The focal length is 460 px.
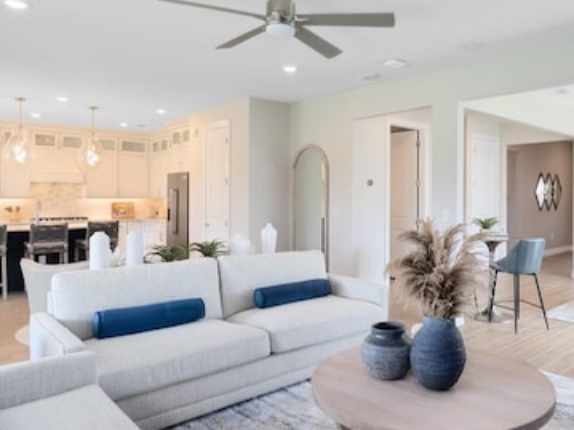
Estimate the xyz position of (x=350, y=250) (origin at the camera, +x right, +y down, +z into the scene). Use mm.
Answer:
(922, 483, 6295)

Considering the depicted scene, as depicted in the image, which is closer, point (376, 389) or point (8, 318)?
point (376, 389)

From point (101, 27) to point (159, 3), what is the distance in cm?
82

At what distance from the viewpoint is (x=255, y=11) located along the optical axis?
3478 millimetres

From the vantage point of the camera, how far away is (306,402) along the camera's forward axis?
3.00 meters

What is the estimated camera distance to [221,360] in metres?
2.85

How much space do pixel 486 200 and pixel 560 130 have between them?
1.62 m

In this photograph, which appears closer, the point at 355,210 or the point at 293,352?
the point at 293,352

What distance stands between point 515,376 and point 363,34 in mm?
2966

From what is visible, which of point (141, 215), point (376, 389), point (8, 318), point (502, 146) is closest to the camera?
point (376, 389)

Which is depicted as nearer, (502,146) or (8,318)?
(8,318)

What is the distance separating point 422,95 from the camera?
4.99 metres

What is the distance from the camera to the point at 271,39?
413cm

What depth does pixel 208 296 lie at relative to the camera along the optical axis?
3.46m

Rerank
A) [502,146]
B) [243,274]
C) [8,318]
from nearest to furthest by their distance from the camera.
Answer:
[243,274] < [8,318] < [502,146]

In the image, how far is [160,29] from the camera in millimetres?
3977

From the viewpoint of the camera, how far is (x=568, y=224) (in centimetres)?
1000

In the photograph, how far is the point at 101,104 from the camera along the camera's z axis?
7.39 metres

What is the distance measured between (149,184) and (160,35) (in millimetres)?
6849

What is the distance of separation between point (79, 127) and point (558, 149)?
1024 cm

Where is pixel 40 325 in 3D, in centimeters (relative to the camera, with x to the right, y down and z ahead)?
(-133, 61, 284)

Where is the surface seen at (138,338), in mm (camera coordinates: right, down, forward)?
(-855, 730, 2953)

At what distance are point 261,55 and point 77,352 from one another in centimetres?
325
